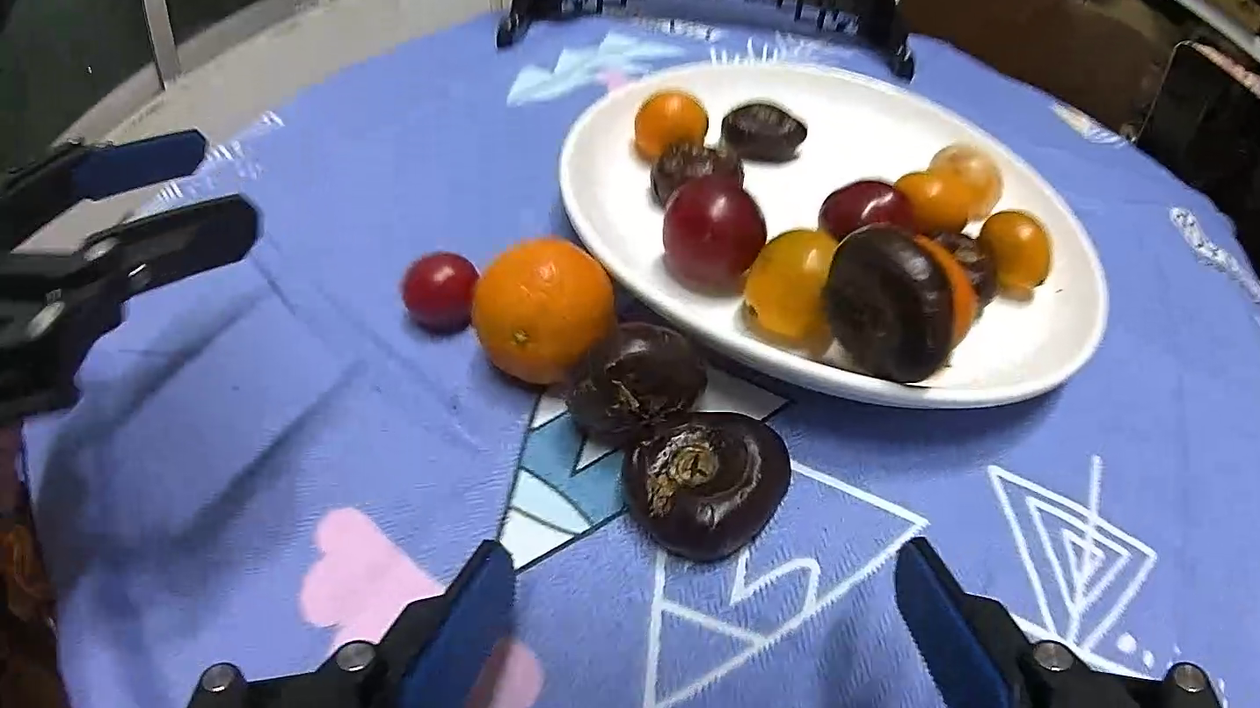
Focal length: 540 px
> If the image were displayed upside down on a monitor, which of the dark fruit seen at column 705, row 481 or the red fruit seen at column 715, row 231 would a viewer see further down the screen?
the red fruit
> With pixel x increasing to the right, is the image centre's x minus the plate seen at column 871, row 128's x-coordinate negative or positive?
negative
